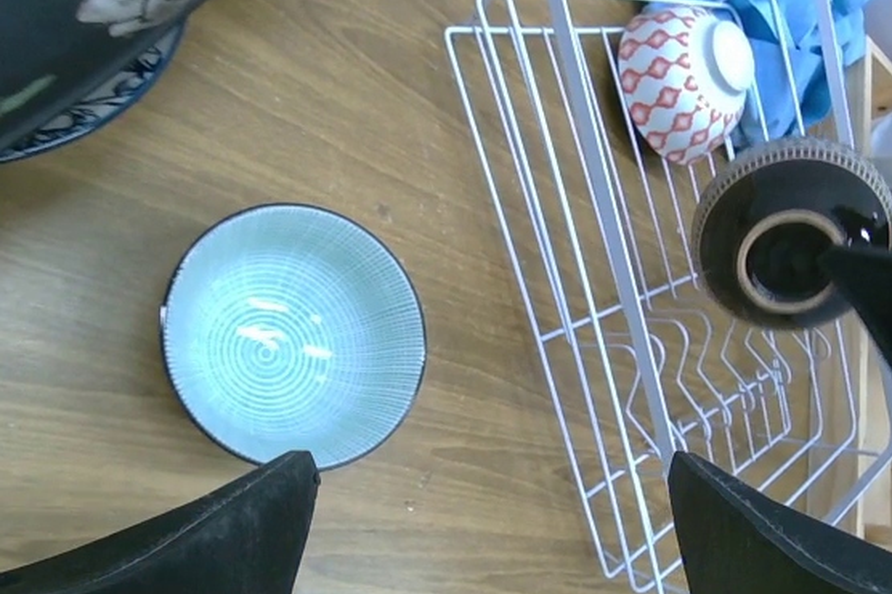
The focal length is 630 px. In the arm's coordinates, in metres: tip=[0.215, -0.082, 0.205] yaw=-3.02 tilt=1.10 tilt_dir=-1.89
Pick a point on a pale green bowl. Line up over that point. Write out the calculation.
Pale green bowl: at (294, 336)
Going straight down, the gripper lands at: (239, 447)
Error right in the image: about 0.020 m
Error up in the image: about 0.054 m
Image right, in the arm's axes = (cos(yaw), sin(yaw)) = (cos(-3.02), sin(-3.02)) = (-0.993, -0.121)
Image up, in the arm's axes = (-sin(yaw), cos(yaw)) = (0.121, -0.993)
Move = error right * image right + error up * image up = 0.020 * (-0.993, -0.121) + 0.054 * (0.121, -0.993) = (-0.013, -0.056) m
Goal = tip + move = (0.215, -0.082) + (-0.013, -0.056) = (0.202, -0.138) m
Length of the move = sqrt((-0.013)^2 + (-0.056)^2) = 0.057 m
Lined up before moving (within 0.02 m)? 0.057 >= 0.02, so no
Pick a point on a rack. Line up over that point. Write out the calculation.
Rack: at (642, 363)
Going straight down, the gripper lands at: (239, 447)
Error right in the image: about 0.173 m
Error up in the image: about 0.043 m
Image right, in the arm's axes = (cos(yaw), sin(yaw)) = (cos(-3.02), sin(-3.02)) = (-0.993, -0.121)
Image up, in the arm's axes = (-sin(yaw), cos(yaw)) = (0.121, -0.993)
Move = error right * image right + error up * image up = 0.173 * (-0.993, -0.121) + 0.043 * (0.121, -0.993) = (-0.167, -0.064) m
Goal = tip + move = (0.215, -0.082) + (-0.167, -0.064) = (0.048, -0.146) m
Length of the move = sqrt((-0.167)^2 + (-0.064)^2) = 0.179 m
Lined up before moving (within 0.02 m)? 0.179 >= 0.02, so no
